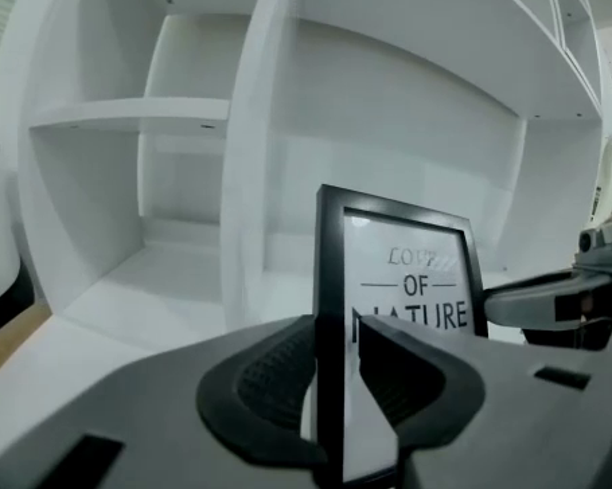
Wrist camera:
From where the picture was taken, the spot at pixel [409, 192] is about 41 cm away.
For the spot at pixel [498, 241] versus the shelf @ [246, 81], closer to the camera is the shelf @ [246, 81].
The spot at pixel [171, 335] has a depth from the camera of 23 cm.
Between the spot at pixel [295, 196] and the shelf @ [246, 81], the distance is 29 cm.
